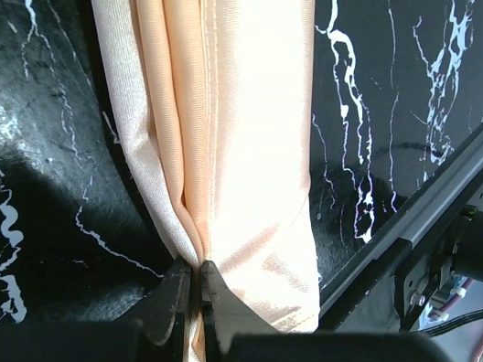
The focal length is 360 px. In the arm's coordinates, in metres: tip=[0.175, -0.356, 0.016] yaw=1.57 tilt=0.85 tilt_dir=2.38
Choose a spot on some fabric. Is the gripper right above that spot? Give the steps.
Fabric: pixel (218, 69)
Spot straight below the gripper: (187, 263)
Gap right in the image ≈ 0.003 m
Gap up in the image ≈ 0.078 m
Image right, in the arm's axes = (cos(yaw), sin(yaw)) = (cos(1.57), sin(1.57)) = (0.001, 1.000)
Image up, in the arm's axes = (-sin(yaw), cos(yaw)) = (-1.000, 0.001)
Move = gap right × image right + gap up × image up = 0.003 × (0.001, 1.000) + 0.078 × (-1.000, 0.001) = (-0.078, 0.003) m
Target = tip + move = (0.175, -0.356) + (-0.078, 0.003) = (0.097, -0.353) m
Distance to move = √((-0.078)² + 0.003²) = 0.078 m
Lined up (within 0.02 m)? 0.078 ≥ 0.02, so no
